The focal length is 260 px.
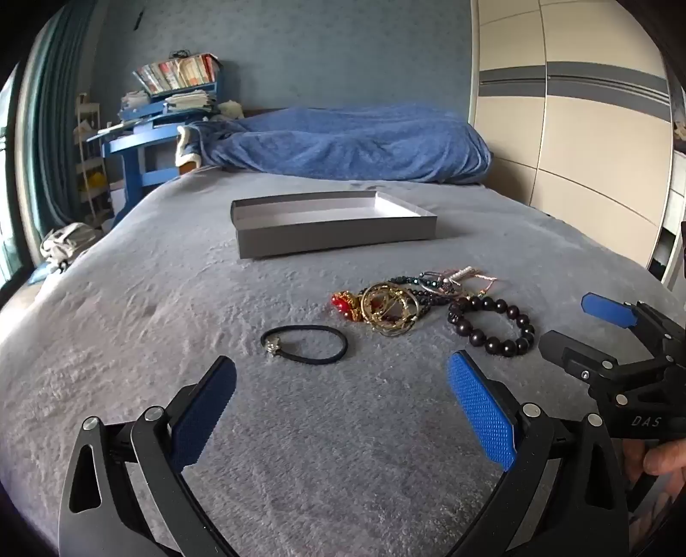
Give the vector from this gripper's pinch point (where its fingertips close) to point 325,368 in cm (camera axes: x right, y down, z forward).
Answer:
(-1.1, 2.1, 3.7)

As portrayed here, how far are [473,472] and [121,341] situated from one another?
264mm

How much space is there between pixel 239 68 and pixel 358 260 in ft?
6.14

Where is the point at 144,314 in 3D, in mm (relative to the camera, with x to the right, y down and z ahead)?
(-185, 29, 194)

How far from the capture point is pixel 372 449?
11.6 cm

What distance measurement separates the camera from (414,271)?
0.29 meters

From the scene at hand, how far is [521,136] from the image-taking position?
1244 mm

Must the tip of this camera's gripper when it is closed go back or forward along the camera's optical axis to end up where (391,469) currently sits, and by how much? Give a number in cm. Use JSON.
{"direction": "back", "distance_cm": 2.6}

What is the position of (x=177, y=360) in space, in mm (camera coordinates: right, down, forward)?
(-118, 55, 156)

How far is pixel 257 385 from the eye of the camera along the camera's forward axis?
0.15m

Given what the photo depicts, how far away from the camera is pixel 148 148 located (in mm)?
1377

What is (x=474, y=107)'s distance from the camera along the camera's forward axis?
1.63 m

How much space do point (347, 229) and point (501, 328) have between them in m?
0.21

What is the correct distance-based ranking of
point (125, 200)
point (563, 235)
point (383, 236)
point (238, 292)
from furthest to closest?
1. point (125, 200)
2. point (563, 235)
3. point (383, 236)
4. point (238, 292)

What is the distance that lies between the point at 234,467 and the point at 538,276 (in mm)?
413

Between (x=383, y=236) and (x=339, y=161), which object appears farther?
(x=339, y=161)

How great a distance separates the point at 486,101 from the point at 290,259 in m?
2.18

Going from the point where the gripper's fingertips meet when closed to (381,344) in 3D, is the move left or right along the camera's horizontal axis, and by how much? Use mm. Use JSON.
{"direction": "right", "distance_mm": 28}

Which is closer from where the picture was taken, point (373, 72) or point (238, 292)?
point (238, 292)

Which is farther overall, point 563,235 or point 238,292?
point 563,235

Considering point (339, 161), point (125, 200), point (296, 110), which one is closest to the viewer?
point (339, 161)

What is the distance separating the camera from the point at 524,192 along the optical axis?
4.381ft

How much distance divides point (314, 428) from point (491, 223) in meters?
0.58

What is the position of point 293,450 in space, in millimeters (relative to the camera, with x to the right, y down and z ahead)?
(-25, 85, 114)

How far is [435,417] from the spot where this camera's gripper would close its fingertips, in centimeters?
6.9

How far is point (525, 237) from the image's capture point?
47.4cm

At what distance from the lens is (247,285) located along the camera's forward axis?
250 mm
